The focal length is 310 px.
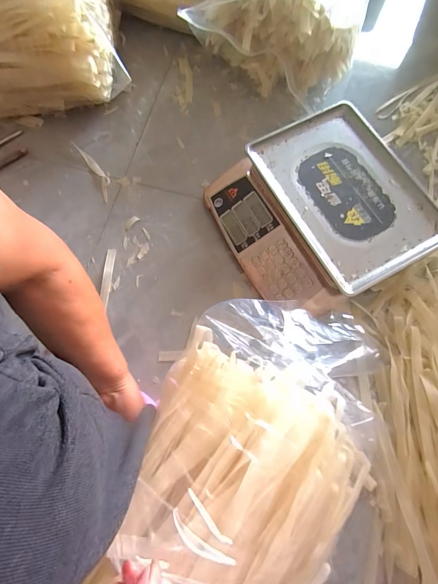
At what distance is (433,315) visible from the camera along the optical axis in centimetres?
61.1

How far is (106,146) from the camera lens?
691 mm

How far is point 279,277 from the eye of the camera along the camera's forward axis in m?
0.595

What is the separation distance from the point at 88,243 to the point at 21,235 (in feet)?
1.326

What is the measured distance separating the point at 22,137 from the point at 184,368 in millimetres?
687

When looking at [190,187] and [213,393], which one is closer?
[213,393]

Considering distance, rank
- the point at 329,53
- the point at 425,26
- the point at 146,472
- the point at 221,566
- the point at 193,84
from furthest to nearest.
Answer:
the point at 425,26
the point at 193,84
the point at 329,53
the point at 146,472
the point at 221,566

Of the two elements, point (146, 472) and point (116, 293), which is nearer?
point (146, 472)

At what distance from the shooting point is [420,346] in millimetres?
608

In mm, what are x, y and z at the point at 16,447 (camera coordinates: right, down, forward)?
(-111, 83, 168)

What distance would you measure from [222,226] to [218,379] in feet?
1.183

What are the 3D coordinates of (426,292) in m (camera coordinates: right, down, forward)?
(0.400, -0.005, 0.641)

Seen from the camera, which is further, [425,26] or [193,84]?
[425,26]

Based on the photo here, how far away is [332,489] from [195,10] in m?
0.816

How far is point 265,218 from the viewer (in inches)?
23.72

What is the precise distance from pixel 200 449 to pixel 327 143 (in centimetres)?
58.5

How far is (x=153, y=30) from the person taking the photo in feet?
2.592

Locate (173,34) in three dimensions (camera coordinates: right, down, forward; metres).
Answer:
(-0.125, -0.694, 0.775)

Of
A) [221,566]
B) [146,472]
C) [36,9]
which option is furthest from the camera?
[36,9]

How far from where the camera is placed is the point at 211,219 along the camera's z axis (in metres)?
0.661

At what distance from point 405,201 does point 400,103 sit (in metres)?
0.365

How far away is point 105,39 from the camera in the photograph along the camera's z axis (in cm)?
58.3

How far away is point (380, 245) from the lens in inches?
22.15
